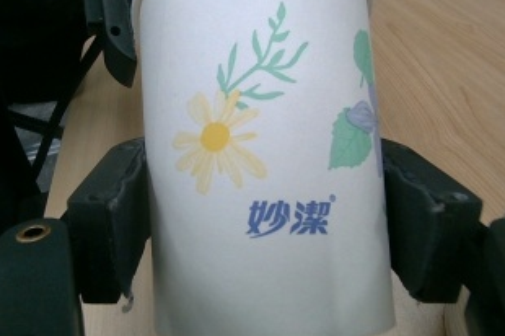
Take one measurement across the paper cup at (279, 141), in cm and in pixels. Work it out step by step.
Physical size ≈ 5.1 cm
Opposite edges: (147, 150), (378, 135)
Apparent size = √((378 - 147)² + (150 - 135)²) = 231 px
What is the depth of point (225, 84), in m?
0.070
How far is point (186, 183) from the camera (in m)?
0.072
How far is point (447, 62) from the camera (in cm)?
31.3
